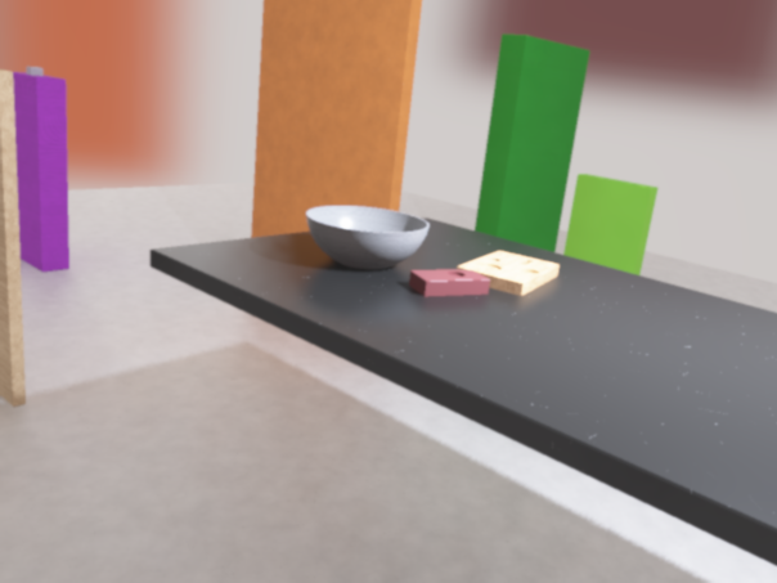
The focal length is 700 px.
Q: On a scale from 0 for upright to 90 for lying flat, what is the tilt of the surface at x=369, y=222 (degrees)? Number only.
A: 23
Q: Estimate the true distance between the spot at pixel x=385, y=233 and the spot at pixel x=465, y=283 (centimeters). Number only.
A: 14
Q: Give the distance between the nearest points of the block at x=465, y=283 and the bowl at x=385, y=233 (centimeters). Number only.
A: 4
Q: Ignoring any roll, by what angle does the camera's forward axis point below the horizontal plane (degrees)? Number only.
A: 17
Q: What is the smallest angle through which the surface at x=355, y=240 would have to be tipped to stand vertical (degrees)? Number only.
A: 17
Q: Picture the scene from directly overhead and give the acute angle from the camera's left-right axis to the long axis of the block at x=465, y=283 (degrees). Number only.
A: 24
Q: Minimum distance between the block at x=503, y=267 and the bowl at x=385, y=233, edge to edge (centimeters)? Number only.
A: 7
